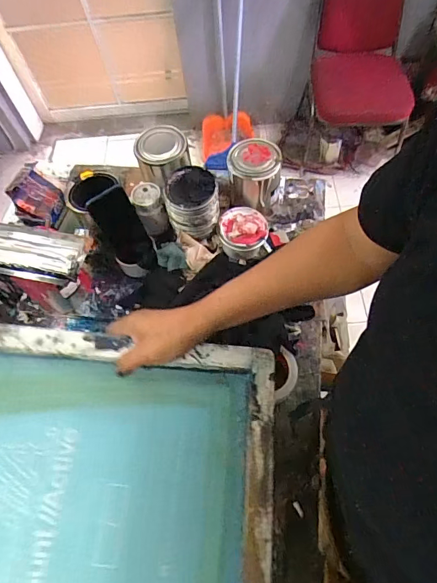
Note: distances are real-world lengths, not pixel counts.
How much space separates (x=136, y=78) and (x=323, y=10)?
1.031 metres

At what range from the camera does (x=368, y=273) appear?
469 mm

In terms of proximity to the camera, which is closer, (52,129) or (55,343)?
(55,343)

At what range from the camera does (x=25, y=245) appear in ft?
2.234

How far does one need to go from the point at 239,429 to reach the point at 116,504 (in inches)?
6.31

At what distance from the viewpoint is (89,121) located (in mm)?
2314

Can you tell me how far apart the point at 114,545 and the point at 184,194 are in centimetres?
55.0

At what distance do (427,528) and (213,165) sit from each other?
1.833 metres

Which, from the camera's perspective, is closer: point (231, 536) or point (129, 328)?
point (231, 536)

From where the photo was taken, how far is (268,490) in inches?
17.68

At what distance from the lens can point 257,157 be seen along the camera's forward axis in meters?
0.772

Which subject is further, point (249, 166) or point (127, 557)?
point (249, 166)

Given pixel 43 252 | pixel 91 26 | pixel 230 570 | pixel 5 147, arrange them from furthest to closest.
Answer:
pixel 5 147, pixel 91 26, pixel 43 252, pixel 230 570

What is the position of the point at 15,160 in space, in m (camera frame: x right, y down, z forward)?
(-1.176, -0.761, 2.292)

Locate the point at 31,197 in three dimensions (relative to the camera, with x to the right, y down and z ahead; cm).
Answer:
(-35.3, -17.9, 74.8)

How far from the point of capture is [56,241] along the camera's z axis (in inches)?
26.65

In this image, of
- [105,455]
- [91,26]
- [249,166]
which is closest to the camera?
[105,455]

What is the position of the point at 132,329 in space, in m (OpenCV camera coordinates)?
(-0.108, 0.047, 0.503)

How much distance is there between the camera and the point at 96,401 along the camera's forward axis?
50.5cm

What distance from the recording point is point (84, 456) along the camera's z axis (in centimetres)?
47.9

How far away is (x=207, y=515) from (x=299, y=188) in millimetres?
717

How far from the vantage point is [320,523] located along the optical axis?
0.623m

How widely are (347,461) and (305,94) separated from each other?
6.504ft
